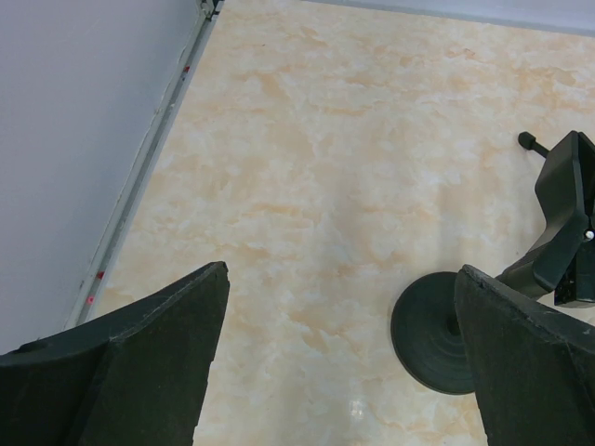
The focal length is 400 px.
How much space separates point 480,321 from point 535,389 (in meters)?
0.034

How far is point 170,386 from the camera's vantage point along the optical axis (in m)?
0.104

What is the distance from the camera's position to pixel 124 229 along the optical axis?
0.438 m

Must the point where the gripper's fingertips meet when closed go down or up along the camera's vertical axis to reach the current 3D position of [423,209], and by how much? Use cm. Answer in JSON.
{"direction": "up", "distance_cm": 3.4}

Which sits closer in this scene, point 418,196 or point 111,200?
point 418,196

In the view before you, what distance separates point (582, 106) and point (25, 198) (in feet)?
1.970

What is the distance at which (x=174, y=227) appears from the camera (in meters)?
0.432

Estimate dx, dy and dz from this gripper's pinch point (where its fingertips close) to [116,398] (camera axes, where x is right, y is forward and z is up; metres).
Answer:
(-0.050, -0.068, -0.014)

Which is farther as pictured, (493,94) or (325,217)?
(493,94)

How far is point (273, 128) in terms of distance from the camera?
1.557 feet

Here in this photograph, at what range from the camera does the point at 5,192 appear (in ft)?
1.153

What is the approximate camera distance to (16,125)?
1.154 ft

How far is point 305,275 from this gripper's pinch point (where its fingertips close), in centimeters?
25.1

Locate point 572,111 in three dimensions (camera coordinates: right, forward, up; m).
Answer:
(0.333, 0.453, 0.136)

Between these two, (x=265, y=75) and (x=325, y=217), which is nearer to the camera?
(x=325, y=217)

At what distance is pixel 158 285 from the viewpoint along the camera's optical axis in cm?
40.6

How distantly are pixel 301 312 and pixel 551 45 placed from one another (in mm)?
476

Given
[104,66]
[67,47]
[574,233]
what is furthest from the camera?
[104,66]

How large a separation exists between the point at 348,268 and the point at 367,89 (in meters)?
0.232

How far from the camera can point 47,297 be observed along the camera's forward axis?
0.411m

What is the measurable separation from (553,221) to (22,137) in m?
0.400

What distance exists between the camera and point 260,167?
0.454 meters

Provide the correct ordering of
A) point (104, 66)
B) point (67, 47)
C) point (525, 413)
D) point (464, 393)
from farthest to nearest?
point (104, 66)
point (67, 47)
point (464, 393)
point (525, 413)

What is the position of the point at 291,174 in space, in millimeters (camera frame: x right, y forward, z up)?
(-5, 446, 54)

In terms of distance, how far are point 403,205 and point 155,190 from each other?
26.8 cm

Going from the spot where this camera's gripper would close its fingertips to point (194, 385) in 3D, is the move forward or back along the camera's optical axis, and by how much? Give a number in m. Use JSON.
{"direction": "back", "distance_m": 0.029}

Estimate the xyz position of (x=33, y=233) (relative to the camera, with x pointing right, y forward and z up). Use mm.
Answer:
(-237, 385, -10)
